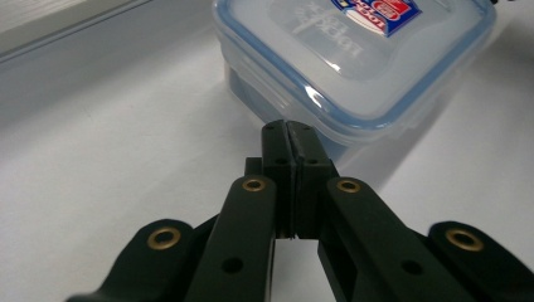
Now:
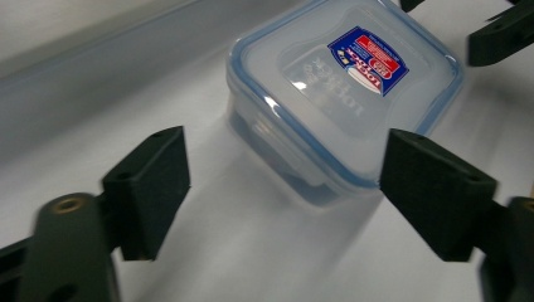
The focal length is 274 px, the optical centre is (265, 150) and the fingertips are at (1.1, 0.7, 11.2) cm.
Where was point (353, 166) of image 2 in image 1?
[350, 108]
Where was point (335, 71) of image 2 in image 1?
[331, 13]
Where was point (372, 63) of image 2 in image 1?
[376, 5]
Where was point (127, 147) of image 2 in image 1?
[129, 110]
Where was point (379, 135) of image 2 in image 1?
[382, 76]
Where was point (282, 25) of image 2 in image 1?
out of view
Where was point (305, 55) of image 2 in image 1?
[298, 0]
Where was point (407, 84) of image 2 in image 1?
[419, 26]
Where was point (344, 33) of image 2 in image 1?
out of view
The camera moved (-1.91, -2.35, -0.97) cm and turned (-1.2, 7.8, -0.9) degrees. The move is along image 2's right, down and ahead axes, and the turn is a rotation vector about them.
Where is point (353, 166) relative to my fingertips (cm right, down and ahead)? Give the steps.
Same point in image 1: (350, 108)
Lens distortion: small
Corrected for the turn = (350, 108) rotated by (1.2, -7.8, 0.9) degrees = (311, 105)
Disparity in y = 105 - 166 = -61 px
Pixels from centre = 105 - 150 = -45 px
Depth = (focal length * move down - pixels from centre * move ahead) / disparity = (274 * (-2.35) - (-45) * (-0.97)) / (-61) = (-643.9 - 43.65) / (-61) = -687.55 / (-61) = 11.3 cm
Right of the camera = (x - centre x) * depth / focal length = (353 - 265) * 11.3 / 274 = 3.6 cm
Down from the camera = (y - centre y) * depth / focal length = (166 - 150) * 11.3 / 274 = 0.7 cm
From the fingertips = (right, down, depth) - fingertips = (3.6, 0.7, 11.3) - (1.1, 0.7, 11.2) = (2.5, 0.0, 0.1) cm
If I closed now, would that point be between the fingertips? maybe
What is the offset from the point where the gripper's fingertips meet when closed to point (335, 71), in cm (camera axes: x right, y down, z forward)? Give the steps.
Same point in image 1: (331, 13)
Lens distortion: small
Corrected for the turn = (331, 13) rotated by (1.2, -7.8, 0.9) degrees = (295, 10)
Disparity in y = 10 - 71 = -61 px
Pixels from centre = 10 - 150 = -140 px
Depth = (focal length * move down - pixels from centre * move ahead) / disparity = (274 * (-2.35) - (-140) * (-0.97)) / (-61) = (-643.9 - 135.8) / (-61) = -779.7 / (-61) = 12.8 cm
Right of the camera = (x - centre x) * depth / focal length = (335 - 265) * 12.8 / 274 = 3.3 cm
Down from the camera = (y - centre y) * depth / focal length = (71 - 150) * 12.8 / 274 = -3.7 cm
From the fingertips = (right, down, depth) - fingertips = (3.3, -3.7, 12.8) - (1.1, 0.7, 11.2) = (2.2, -4.4, 1.6) cm
If I closed now, would that point be between the fingertips? no
